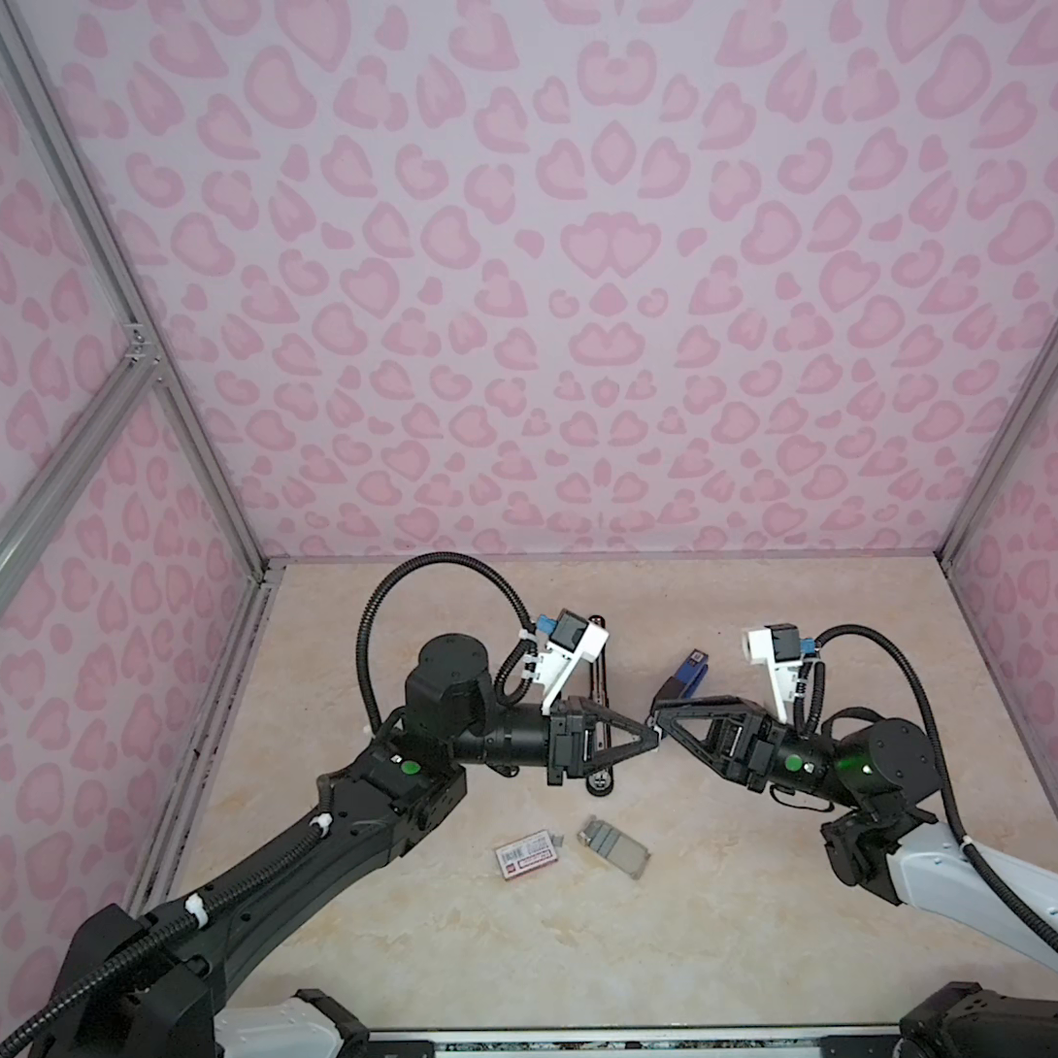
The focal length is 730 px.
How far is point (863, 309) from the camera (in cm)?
95.2
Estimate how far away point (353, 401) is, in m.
1.035
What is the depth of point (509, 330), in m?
0.964
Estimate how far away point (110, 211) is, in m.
0.837
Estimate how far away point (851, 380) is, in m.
1.024
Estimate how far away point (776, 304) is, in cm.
94.2
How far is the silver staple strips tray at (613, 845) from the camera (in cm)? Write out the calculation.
Edges: (581, 824), (645, 866)
True size ~ 9.4 cm
Size in the image = sqrt((645 - 581)**2 + (866 - 824)**2) = 77 px
Depth = focal length * true size / size in the image = 730 * 9.4 / 77 = 89.1 cm
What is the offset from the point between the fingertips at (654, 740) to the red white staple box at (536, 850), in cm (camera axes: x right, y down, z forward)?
-11.7, 17.4, 23.0
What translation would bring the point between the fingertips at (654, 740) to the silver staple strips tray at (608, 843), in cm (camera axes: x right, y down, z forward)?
-2.8, 17.1, 24.9
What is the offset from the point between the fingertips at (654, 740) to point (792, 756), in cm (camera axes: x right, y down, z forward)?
12.1, 1.2, -1.5
